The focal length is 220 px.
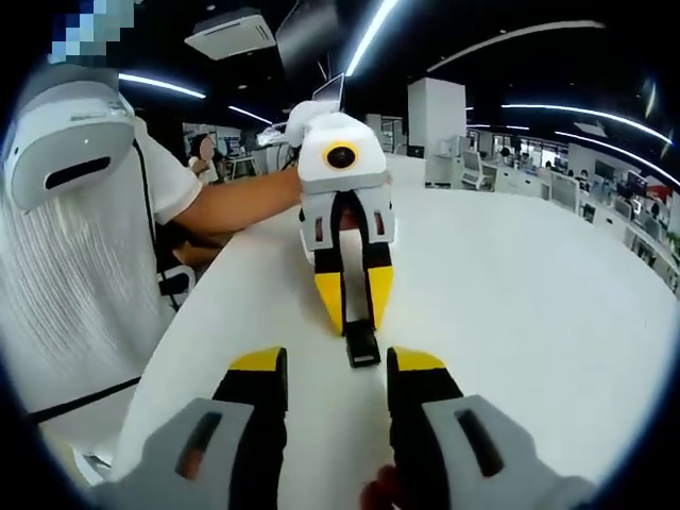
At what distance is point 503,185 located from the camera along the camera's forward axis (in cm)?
199.4

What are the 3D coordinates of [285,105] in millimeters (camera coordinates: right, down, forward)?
(-1284, -3480, 4389)

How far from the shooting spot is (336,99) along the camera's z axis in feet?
2.201

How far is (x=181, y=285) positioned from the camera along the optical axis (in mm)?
467

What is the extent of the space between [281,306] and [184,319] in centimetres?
10.2

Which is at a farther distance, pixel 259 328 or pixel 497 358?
pixel 259 328

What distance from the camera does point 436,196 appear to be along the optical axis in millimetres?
548

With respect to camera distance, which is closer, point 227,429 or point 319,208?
point 227,429

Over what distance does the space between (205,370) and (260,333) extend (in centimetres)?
5.7

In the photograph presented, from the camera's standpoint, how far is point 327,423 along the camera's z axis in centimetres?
10.3

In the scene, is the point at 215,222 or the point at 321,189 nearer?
the point at 321,189

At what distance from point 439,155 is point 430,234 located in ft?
11.956

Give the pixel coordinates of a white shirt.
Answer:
[64, 244]

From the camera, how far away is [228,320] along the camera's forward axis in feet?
0.593

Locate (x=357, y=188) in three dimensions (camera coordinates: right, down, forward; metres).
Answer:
(0.016, -0.061, 0.207)

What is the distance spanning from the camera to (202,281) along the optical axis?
0.237 m

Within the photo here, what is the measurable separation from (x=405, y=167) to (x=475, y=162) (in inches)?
51.50

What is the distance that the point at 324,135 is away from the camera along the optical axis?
16.2cm
